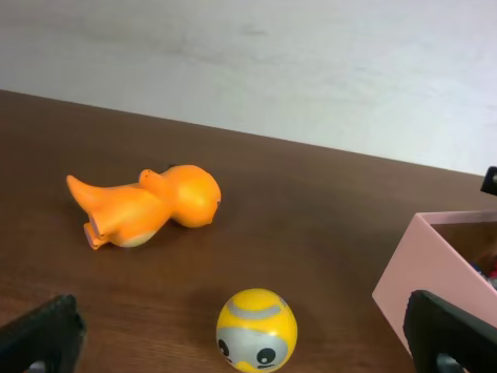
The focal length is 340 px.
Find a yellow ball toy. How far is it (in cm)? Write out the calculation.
Position in the image: (256, 331)
Opposite edges: (216, 331), (296, 331)
Size in the image = 296 - 216 = 80 px
Physical size ≈ 5.7 cm
Distance from the camera = focal length * physical size / size in the image = 340 * 5.7 / 80 = 24.2 cm
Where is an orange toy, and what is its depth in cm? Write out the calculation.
Position in the image: (130, 209)
Opposite edges: (87, 212), (220, 200)
Size in the image = sqrt((220 - 87)^2 + (212 - 200)^2) = 134 px
Physical size ≈ 12.9 cm
Distance from the camera = focal length * physical size / size in the image = 340 * 12.9 / 134 = 32.7 cm
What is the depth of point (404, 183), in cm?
55.5
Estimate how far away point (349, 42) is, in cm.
53.9
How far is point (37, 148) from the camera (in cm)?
46.9
